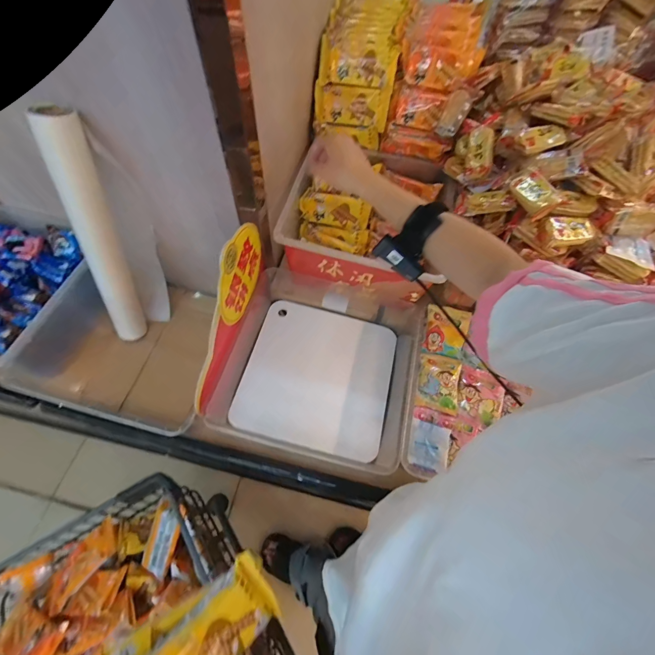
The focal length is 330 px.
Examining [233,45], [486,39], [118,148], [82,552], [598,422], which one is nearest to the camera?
[598,422]

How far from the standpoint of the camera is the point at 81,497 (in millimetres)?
1189

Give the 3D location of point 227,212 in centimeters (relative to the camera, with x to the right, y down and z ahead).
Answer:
(-16.1, -18.4, 52.7)

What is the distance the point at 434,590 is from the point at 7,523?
179.7cm

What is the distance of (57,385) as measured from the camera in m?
0.616

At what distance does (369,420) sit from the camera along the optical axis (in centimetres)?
57.3

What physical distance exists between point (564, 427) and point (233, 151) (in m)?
0.458

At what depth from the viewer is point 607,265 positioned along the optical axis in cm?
49.7

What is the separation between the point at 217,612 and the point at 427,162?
29.07 inches

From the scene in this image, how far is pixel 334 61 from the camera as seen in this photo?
23.36 inches

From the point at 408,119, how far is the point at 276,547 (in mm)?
1277

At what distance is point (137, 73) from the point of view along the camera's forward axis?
14.57 inches

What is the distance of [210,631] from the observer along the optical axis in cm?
26.9

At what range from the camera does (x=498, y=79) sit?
0.579 m

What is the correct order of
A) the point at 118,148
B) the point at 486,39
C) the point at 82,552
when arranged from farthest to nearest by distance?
the point at 486,39 > the point at 82,552 > the point at 118,148

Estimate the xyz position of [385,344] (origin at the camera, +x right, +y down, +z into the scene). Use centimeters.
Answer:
(11.6, 3.4, 65.5)

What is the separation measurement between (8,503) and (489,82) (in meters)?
2.104

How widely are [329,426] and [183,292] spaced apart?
1.435 feet

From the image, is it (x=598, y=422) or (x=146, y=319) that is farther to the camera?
(x=146, y=319)

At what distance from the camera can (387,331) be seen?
672 millimetres

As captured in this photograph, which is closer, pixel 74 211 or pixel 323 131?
pixel 74 211

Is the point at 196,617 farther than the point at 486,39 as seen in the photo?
No

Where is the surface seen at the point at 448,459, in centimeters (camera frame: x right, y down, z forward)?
(18.3, 20.0, 49.8)
